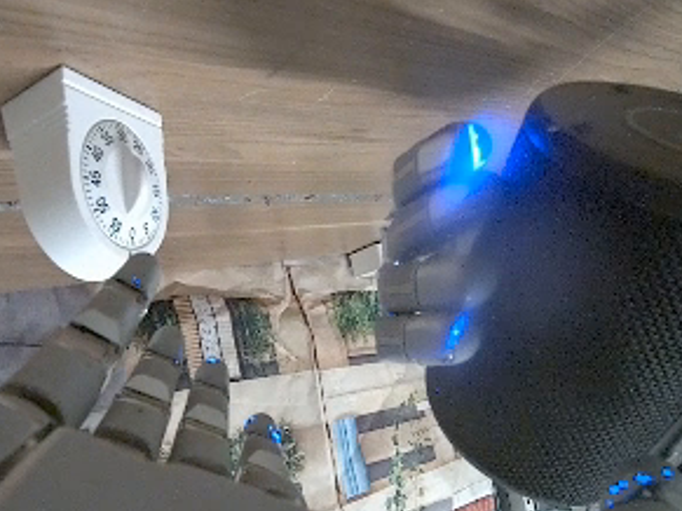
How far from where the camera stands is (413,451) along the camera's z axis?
3.283 feet

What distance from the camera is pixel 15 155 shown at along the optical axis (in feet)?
0.812

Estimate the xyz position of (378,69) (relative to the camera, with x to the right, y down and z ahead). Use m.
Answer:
(0.020, -0.107, 0.363)

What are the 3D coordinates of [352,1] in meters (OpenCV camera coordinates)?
(0.003, -0.113, 0.283)

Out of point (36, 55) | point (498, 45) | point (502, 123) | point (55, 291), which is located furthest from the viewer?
point (55, 291)

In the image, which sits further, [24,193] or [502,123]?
[502,123]

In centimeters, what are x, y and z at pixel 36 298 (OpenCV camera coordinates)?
(-37.0, 4.6, 58.5)

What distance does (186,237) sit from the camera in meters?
0.584

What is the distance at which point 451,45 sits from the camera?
1.212 ft

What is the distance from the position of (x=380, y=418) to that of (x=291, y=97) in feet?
2.331

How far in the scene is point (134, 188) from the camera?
268 mm

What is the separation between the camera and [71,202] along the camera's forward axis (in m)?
0.238

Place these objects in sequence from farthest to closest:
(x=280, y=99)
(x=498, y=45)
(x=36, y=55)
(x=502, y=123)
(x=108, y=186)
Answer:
1. (x=502, y=123)
2. (x=498, y=45)
3. (x=280, y=99)
4. (x=108, y=186)
5. (x=36, y=55)

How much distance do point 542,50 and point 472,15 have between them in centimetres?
10.5

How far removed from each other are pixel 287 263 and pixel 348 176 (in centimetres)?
37.0

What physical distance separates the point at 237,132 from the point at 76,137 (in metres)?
0.150

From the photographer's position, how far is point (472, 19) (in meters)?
0.347

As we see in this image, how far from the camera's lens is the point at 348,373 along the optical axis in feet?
3.020

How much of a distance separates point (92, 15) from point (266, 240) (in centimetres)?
49.2

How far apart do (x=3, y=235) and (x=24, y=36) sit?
0.246 meters

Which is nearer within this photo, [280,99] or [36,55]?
[36,55]

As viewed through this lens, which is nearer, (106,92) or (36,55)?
(36,55)

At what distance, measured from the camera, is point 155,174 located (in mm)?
297
